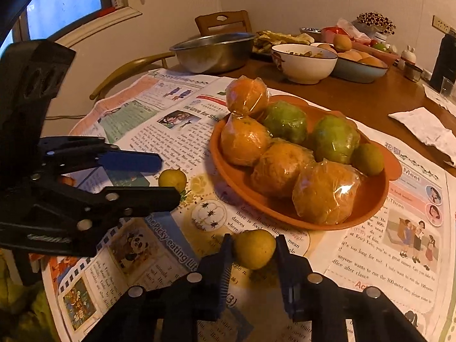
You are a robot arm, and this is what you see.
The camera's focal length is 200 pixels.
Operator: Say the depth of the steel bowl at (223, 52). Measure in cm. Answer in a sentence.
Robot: The distance from the camera to the steel bowl at (223, 52) is 28 centimetres.
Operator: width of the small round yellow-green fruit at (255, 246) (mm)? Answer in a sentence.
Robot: The span of the small round yellow-green fruit at (255, 246) from edge to edge is 24 millimetres.
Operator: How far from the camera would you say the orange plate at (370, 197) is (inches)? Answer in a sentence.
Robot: In this image, the depth of the orange plate at (370, 197) is roughly 5 inches.
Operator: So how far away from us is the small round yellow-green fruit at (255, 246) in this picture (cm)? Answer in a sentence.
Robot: Measured from the camera, the small round yellow-green fruit at (255, 246) is 11 centimetres away.
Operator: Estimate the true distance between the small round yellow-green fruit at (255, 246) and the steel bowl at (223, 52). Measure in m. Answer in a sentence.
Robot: The 3D distance between the small round yellow-green fruit at (255, 246) and the steel bowl at (223, 52) comes to 0.33 metres.
